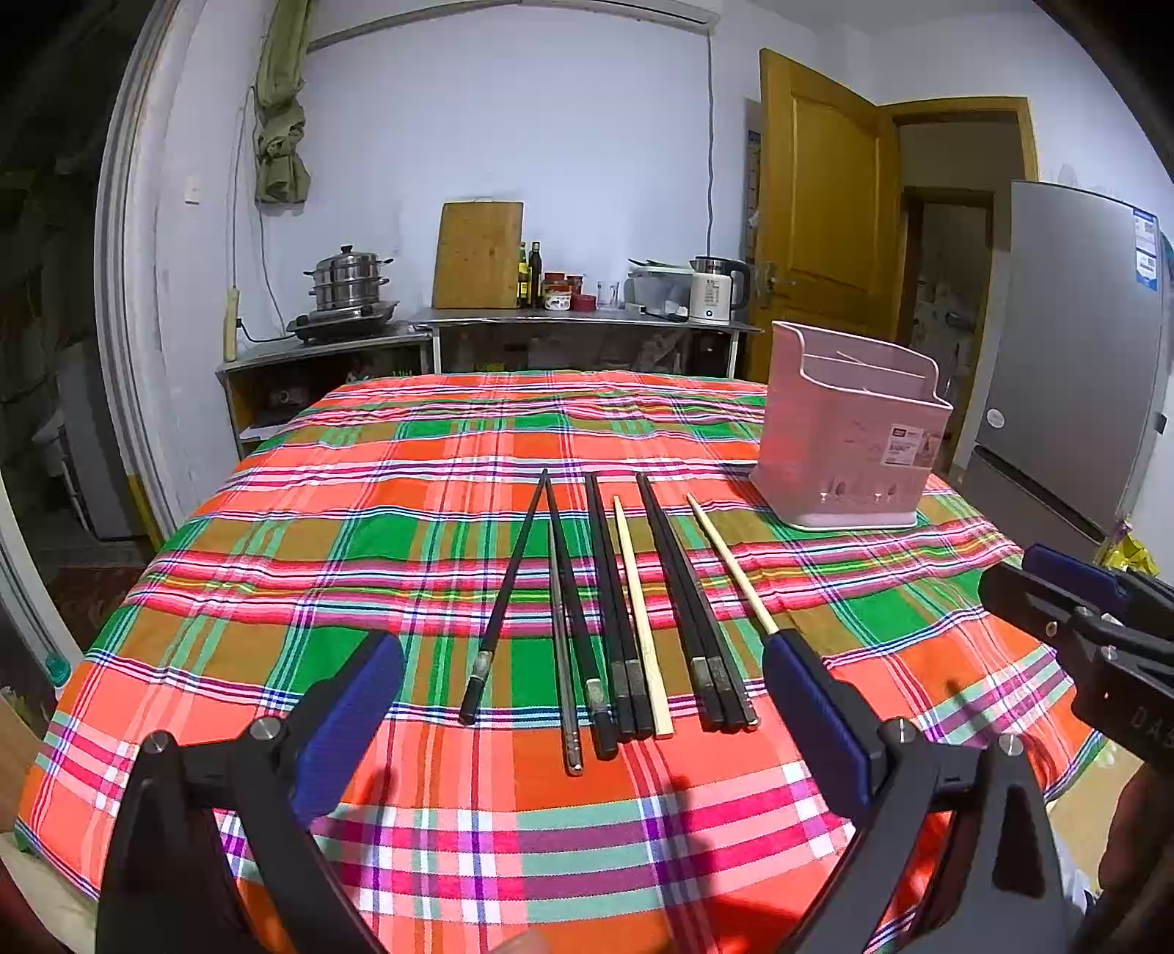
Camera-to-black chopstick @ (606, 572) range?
26 cm

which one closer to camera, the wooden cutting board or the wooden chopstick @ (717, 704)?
The wooden chopstick

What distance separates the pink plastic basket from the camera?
27 cm

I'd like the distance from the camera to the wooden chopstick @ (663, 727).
17 cm

